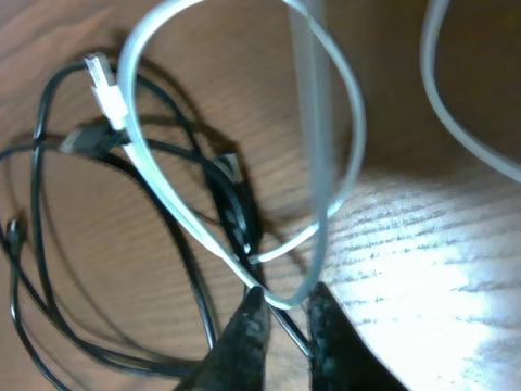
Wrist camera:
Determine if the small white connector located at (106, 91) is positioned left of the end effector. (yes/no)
Yes.
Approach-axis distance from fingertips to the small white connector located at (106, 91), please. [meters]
Something like 0.088 meters.
